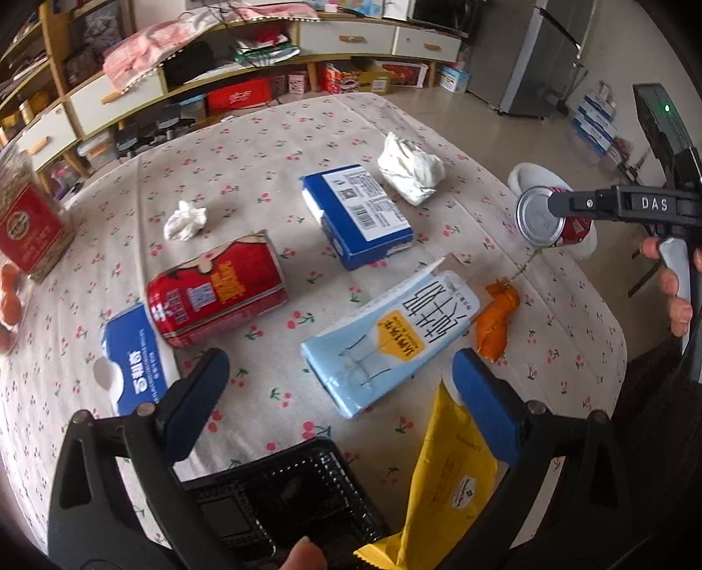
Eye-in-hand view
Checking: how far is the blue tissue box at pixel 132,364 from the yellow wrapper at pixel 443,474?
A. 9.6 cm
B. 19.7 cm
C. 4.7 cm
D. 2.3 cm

B.

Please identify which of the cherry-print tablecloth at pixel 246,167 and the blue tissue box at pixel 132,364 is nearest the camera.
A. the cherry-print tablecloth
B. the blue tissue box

B.

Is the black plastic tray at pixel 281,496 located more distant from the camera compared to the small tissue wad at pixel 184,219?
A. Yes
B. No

B.

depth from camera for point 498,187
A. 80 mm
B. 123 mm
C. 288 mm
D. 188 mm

C.

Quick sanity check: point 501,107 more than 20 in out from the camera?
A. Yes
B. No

A.

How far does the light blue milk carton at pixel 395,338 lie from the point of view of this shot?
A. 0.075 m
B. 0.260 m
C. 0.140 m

C.

